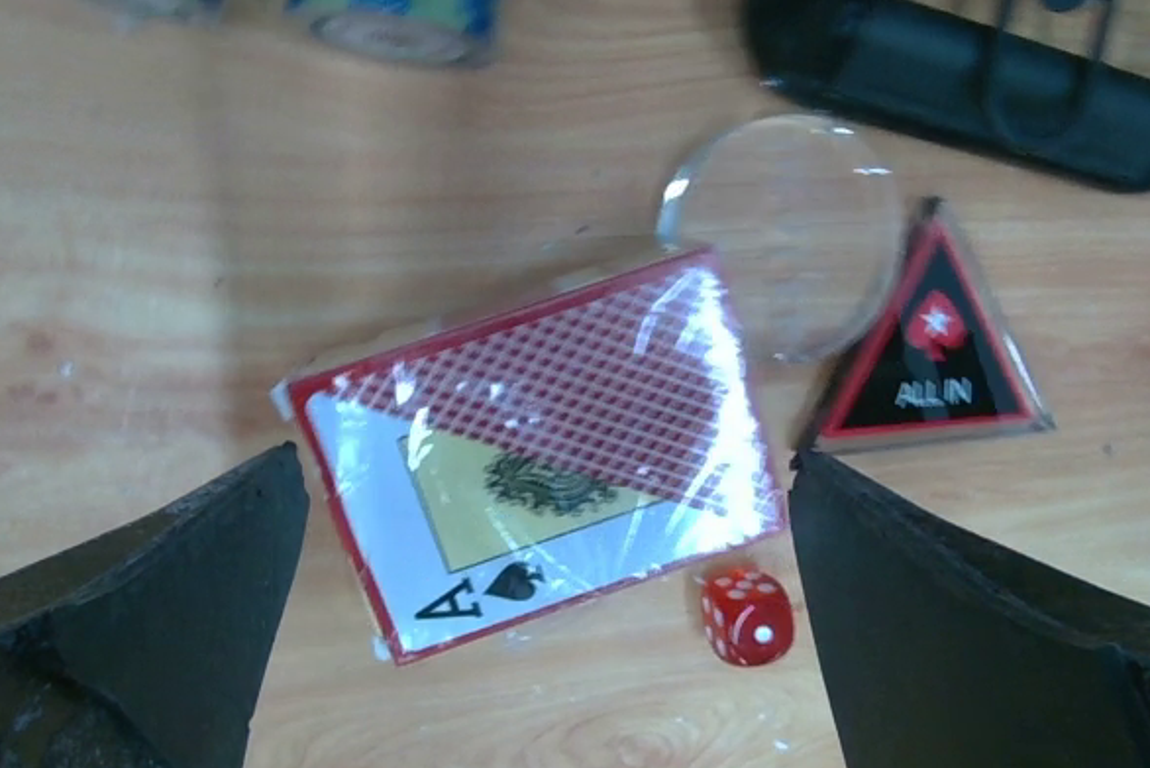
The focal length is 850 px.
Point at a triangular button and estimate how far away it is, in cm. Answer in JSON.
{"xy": [929, 352], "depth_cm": 20.8}
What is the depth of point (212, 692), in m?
0.108
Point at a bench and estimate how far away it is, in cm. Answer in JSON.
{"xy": [2, 244], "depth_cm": 17.0}
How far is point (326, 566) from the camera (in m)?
0.194
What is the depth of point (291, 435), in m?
0.187
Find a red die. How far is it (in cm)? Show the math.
Pixel: (744, 613)
Endpoints: (742, 564), (753, 664)
Size in pixels = sqrt((753 - 742)**2 + (664 - 564)**2) = 101 px
Physical size ~ 2.4 cm
Distance = focal length * physical size / size in pixels = 850 * 2.4 / 101 = 20.2 cm
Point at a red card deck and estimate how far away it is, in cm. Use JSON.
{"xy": [572, 405], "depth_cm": 17.2}
